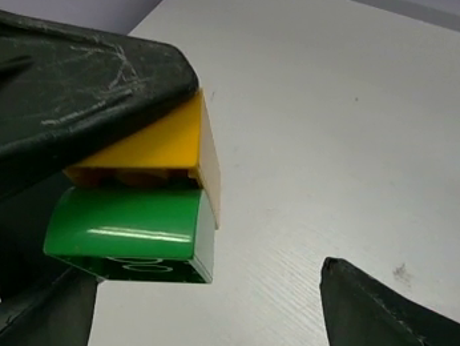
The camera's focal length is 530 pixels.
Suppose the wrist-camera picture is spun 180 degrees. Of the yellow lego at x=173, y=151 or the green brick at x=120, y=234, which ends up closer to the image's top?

the green brick

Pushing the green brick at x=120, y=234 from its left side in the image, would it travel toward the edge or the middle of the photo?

the middle

